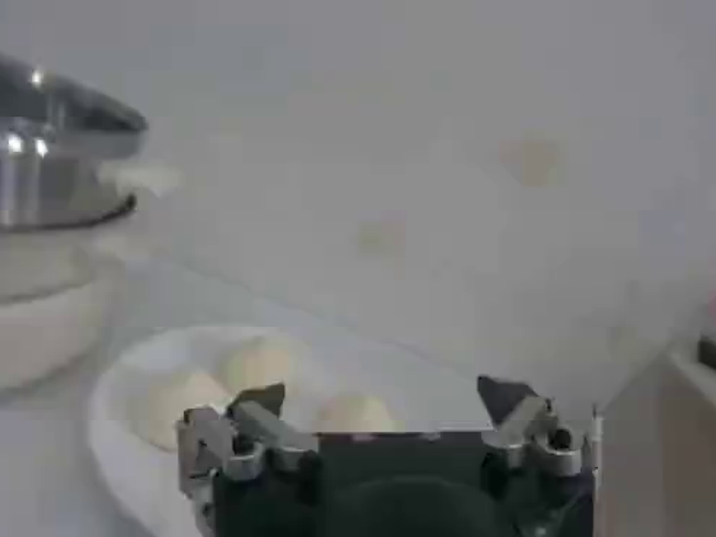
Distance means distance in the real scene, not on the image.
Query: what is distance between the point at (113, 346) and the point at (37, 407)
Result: 111 mm
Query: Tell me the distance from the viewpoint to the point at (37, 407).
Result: 389 mm
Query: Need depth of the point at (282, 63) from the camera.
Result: 631 mm
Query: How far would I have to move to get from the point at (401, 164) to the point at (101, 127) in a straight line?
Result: 367 mm
